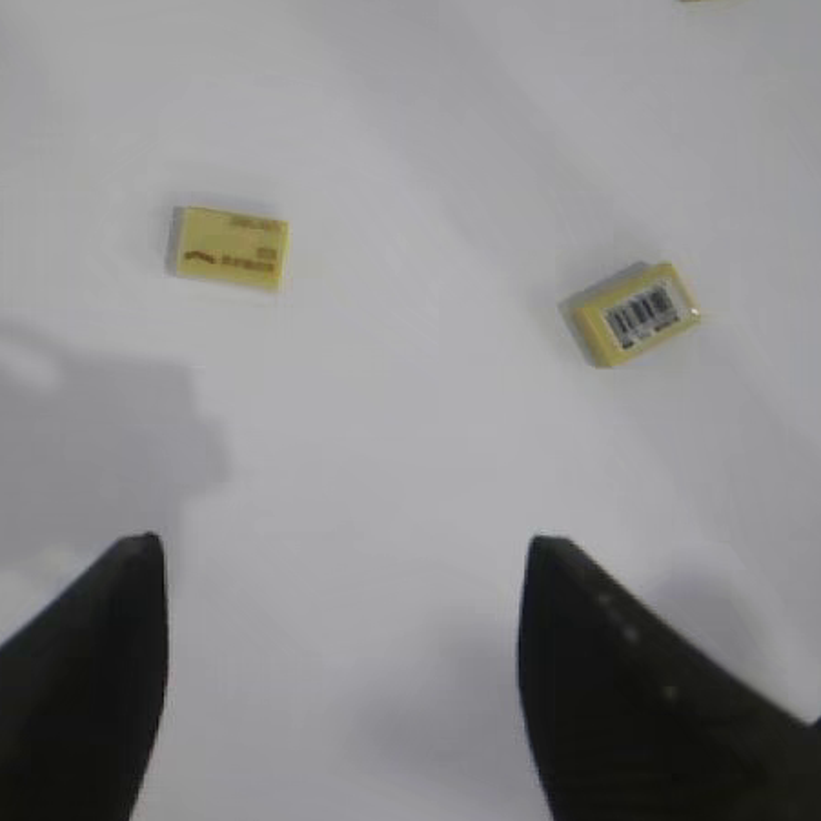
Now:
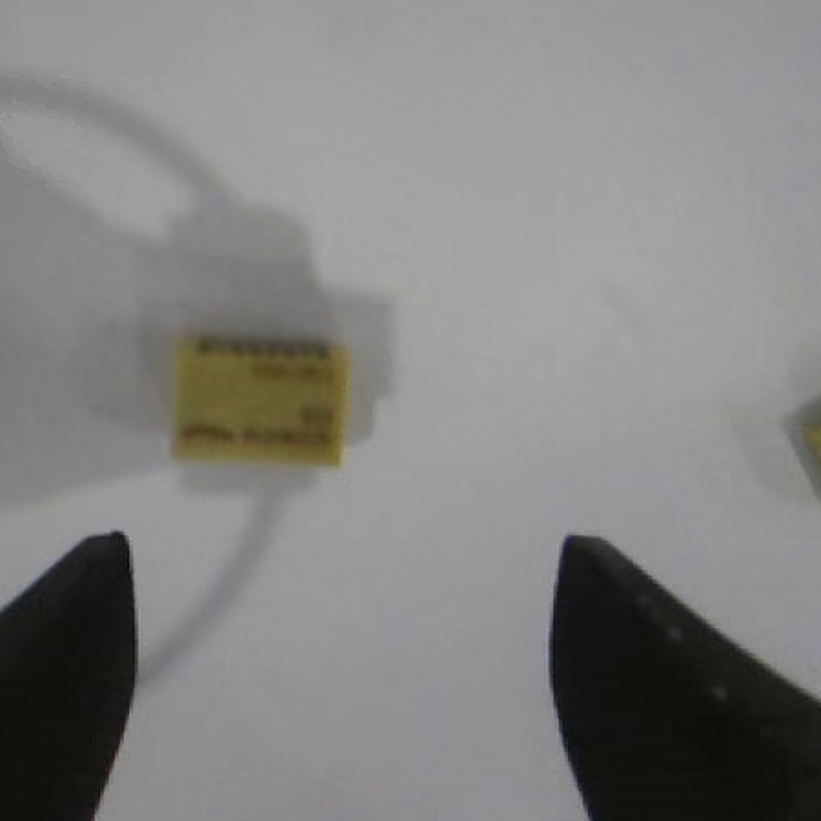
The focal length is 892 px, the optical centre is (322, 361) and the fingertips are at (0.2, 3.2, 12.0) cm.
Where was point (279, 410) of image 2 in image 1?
[244, 246]
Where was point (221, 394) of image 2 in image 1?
[209, 233]
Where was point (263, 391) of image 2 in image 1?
[235, 234]
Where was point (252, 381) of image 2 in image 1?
[229, 227]
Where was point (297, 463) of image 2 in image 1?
[253, 284]
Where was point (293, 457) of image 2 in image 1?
[251, 280]
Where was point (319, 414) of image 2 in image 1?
[268, 252]
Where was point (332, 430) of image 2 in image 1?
[275, 264]
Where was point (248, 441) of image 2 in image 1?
[224, 264]
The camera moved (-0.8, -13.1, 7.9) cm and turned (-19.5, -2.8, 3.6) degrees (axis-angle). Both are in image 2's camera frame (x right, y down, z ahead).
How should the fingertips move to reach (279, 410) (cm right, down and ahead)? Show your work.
In image 1: (244, 246)
Lens distortion: small
Corrected for the turn = (244, 246) rotated by (19.5, 2.8, -3.6) degrees = (264, -85)
Disparity in y = -85 - 410 = -495 px
Pixels from centre = -85 - 361 = -446 px
Depth = (focal length * move down - pixels from centre * move ahead) / disparity = (892 * (-13.1) - (-446) * 7.9) / (-495) = (-11685.2 - (-3523.4)) / (-495) = -8161.8 / (-495) = 16.5 cm
Right of the camera = (x - centre x) * depth / focal length = (279 - 322) * 16.5 / 892 = -0.8 cm
Down from the camera = (y - centre y) * depth / focal length = (410 - 361) * 16.5 / 892 = 0.9 cm
Offset = (right, down, depth) - fingertips = (-0.8, 0.9, 16.5) - (0.2, 3.2, 12.0) = (-1.0, -2.3, 4.5) cm
Between the fingers? no
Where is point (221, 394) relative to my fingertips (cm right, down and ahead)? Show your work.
In image 1: (209, 233)
Lens distortion: small
Corrected for the turn = (209, 233) rotated by (19.5, 2.8, -3.6) degrees = (224, -97)
Disparity in y = -97 - 394 = -491 px
Pixels from centre = -97 - 361 = -458 px
Depth = (focal length * move down - pixels from centre * move ahead) / disparity = (892 * (-13.1) - (-458) * 7.9) / (-491) = (-11685.2 - (-3618.2)) / (-491) = -8067 / (-491) = 16.4 cm
Right of the camera = (x - centre x) * depth / focal length = (221 - 322) * 16.4 / 892 = -1.9 cm
Down from the camera = (y - centre y) * depth / focal length = (394 - 361) * 16.4 / 892 = 0.6 cm
Offset = (right, down, depth) - fingertips = (-1.9, 0.6, 16.4) - (0.2, 3.2, 12.0) = (-2.1, -2.6, 4.4) cm
Between the fingers? no
